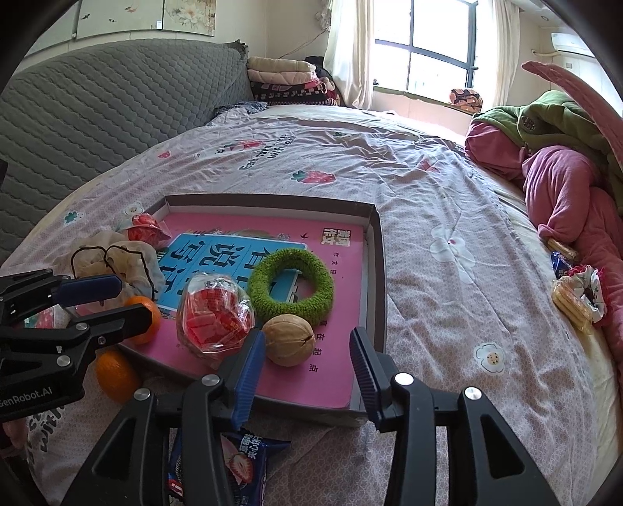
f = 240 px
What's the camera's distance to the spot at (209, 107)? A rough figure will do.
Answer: About 101 cm
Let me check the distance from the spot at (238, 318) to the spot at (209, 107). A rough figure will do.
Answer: About 139 cm
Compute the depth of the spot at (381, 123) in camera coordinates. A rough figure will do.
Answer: About 92 cm
